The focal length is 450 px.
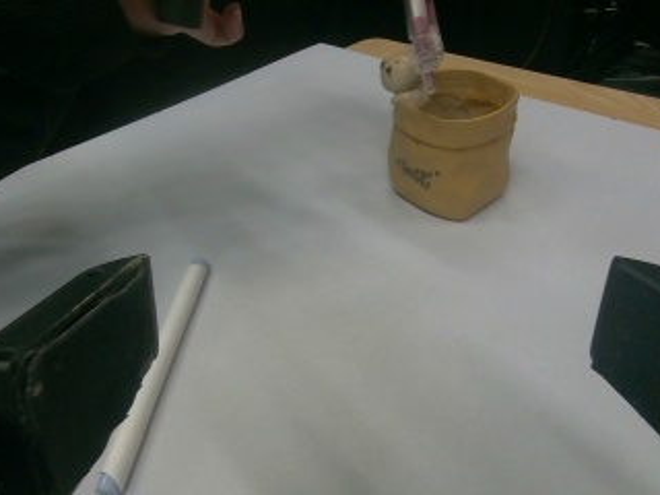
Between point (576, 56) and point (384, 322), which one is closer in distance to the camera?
point (384, 322)

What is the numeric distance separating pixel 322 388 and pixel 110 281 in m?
0.170

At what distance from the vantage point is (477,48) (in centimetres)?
147.7

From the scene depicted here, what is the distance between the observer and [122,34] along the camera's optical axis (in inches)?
9.36

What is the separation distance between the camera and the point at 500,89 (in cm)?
28.8

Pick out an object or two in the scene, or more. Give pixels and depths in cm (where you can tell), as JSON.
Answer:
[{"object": "pot", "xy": [452, 155], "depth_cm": 27.4}, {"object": "white marker", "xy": [151, 376]}]

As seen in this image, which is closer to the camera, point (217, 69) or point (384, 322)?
point (384, 322)

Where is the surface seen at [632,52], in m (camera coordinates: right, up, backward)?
(1.230, 0.795, -1.819)

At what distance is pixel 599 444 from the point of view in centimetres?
19.0

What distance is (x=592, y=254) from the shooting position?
0.268 m

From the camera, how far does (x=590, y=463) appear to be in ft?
0.607

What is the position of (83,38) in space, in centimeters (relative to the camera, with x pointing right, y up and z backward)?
(-12.8, 10.9, -23.1)

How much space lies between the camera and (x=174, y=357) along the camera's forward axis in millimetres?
257

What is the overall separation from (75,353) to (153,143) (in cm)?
44.6

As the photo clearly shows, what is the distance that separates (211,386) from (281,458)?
0.058 meters

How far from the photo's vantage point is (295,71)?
1.842 ft

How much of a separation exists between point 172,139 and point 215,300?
0.250 meters

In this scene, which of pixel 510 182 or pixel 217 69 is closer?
pixel 510 182
